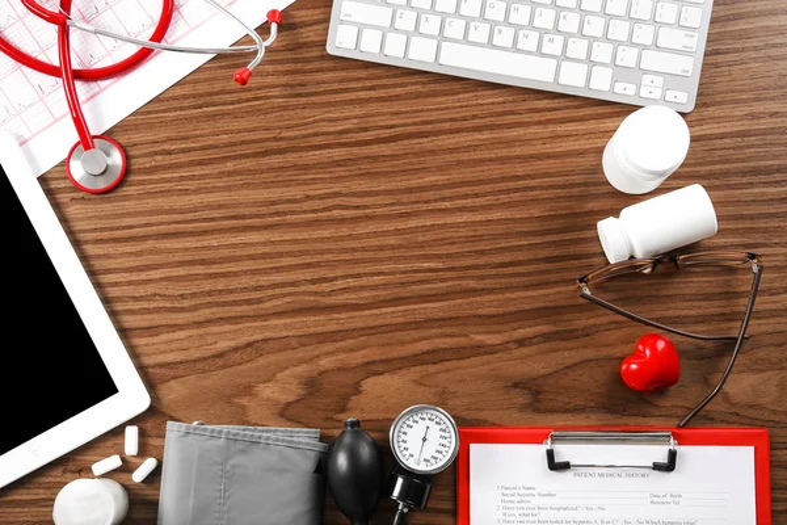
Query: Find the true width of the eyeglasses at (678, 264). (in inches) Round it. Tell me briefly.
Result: The eyeglasses at (678, 264) has a width of 5 in.
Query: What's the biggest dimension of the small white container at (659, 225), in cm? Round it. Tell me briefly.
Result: The object referred to as the small white container at (659, 225) is roughly 9 cm long.
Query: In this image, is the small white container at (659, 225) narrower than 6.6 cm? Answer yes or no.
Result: Yes.
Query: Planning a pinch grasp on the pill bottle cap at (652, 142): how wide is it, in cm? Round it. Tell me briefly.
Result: The width of the pill bottle cap at (652, 142) is 5 cm.
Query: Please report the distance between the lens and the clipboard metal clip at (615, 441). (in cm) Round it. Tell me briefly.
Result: In camera coordinates, the clipboard metal clip at (615, 441) has a depth of 87 cm.
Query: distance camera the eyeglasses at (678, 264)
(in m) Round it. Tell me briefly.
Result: The eyeglasses at (678, 264) is at a depth of 0.88 m.
